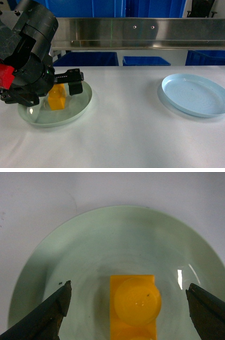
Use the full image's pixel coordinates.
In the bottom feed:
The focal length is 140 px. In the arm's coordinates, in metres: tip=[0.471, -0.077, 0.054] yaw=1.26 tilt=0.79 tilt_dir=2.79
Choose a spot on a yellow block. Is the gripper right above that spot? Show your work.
Yellow block: at (135, 305)
Going straight down, the gripper lands at: (127, 291)
Error right in the image ~ 0.001 m
Error up in the image ~ -0.008 m
Image right, in the arm's axes = (cos(yaw), sin(yaw)) = (cos(1.26), sin(1.26)) = (0.306, 0.952)
Image up, in the arm's axes = (-sin(yaw), cos(yaw)) = (-0.952, 0.306)
Move = error right * image right + error up * image up = 0.001 * (0.306, 0.952) + (-0.008) * (-0.952, 0.306) = (0.008, -0.001) m
Target = tip + move = (0.471, -0.077) + (0.008, -0.001) = (0.479, -0.078) m
Distance to move = sqrt(0.008**2 + (-0.001)**2) = 0.008 m
Lined up (within 0.02 m)? 0.008 < 0.02, so yes
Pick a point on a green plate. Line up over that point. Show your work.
Green plate: at (106, 231)
Going straight down, the gripper lands at: (127, 291)
Error right in the image ~ -0.016 m
Error up in the image ~ 0.056 m
Image right, in the arm's axes = (cos(yaw), sin(yaw)) = (cos(1.26), sin(1.26)) = (0.306, 0.952)
Image up, in the arm's axes = (-sin(yaw), cos(yaw)) = (-0.952, 0.306)
Move = error right * image right + error up * image up = -0.016 * (0.306, 0.952) + 0.056 * (-0.952, 0.306) = (-0.058, 0.002) m
Target = tip + move = (0.471, -0.077) + (-0.058, 0.002) = (0.413, -0.075) m
Distance to move = sqrt((-0.058)**2 + 0.002**2) = 0.058 m
Lined up to begin with (within 0.02 m)? 0.058 >= 0.02, so no
